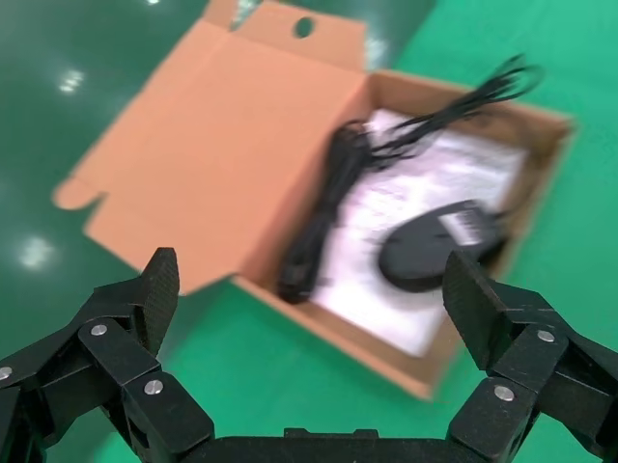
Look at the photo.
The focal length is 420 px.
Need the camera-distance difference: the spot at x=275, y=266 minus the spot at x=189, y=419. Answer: The spot at x=275, y=266 sits 12.7 in further back.
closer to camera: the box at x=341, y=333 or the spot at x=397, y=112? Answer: The box at x=341, y=333 is nearer.
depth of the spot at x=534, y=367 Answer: Roughly 3.7 in from the viewpoint.
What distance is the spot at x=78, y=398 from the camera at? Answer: 3.9 in from the camera.
